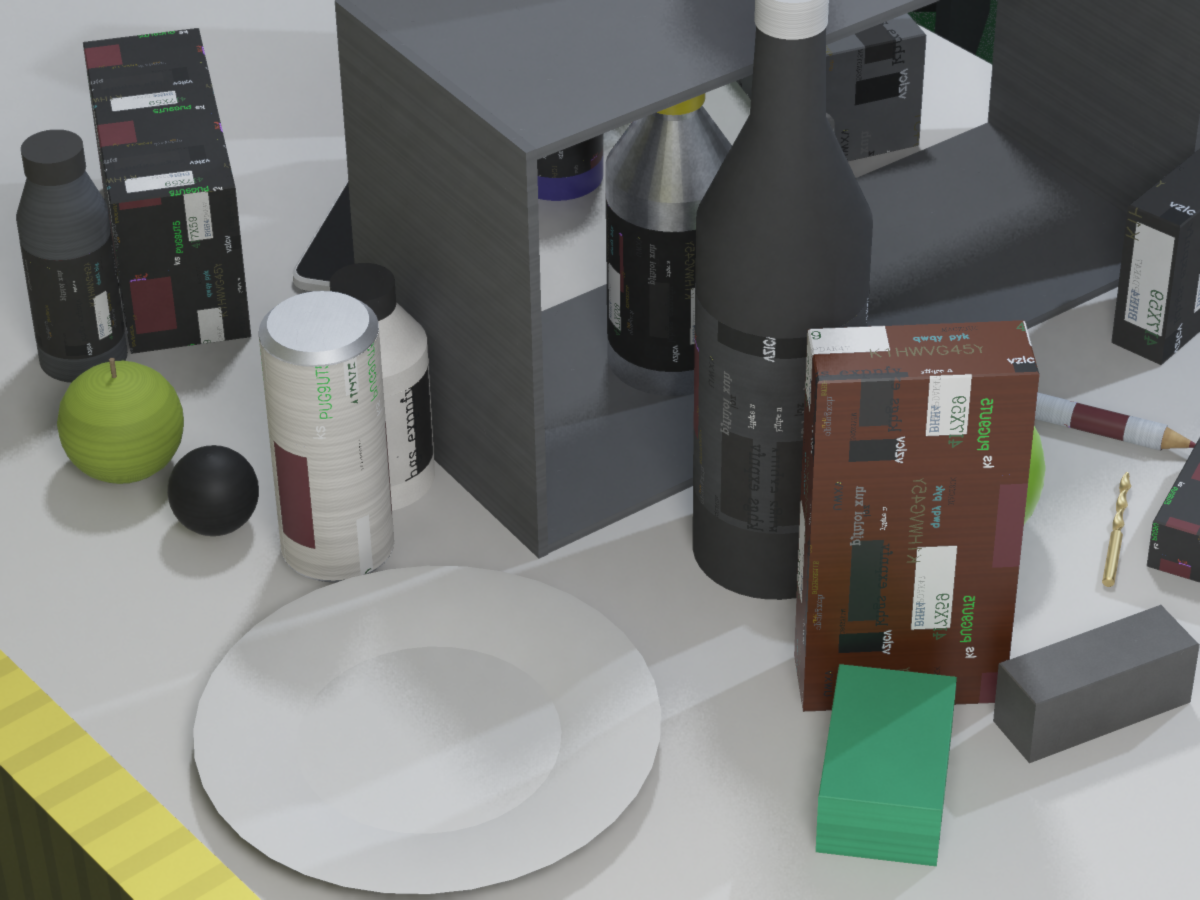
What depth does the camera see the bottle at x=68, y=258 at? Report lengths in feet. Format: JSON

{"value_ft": 4.7}

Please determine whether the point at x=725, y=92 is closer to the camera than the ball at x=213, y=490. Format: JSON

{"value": false}

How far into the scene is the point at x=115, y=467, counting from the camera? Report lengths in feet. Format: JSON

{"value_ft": 4.6}

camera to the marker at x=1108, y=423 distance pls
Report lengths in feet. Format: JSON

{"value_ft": 4.7}

